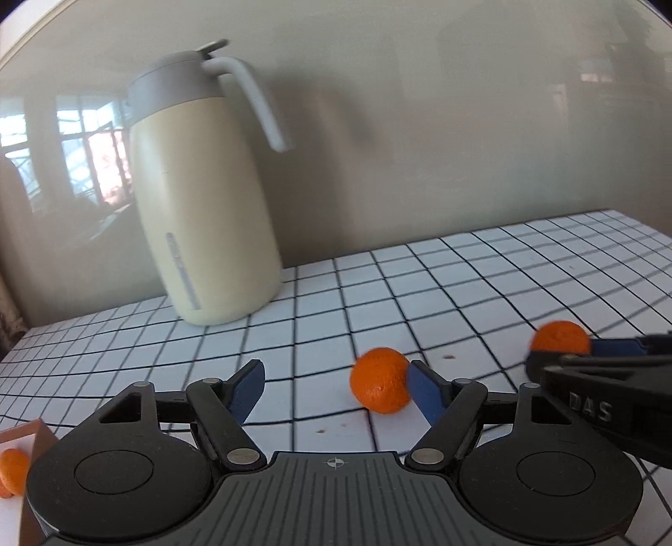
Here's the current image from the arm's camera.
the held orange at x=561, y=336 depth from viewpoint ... 6.0 inches
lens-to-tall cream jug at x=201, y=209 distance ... 10.1 inches
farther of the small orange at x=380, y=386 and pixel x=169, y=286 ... pixel x=169, y=286
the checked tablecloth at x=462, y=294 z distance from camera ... 10.9 inches
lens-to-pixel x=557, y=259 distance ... 11.5 inches
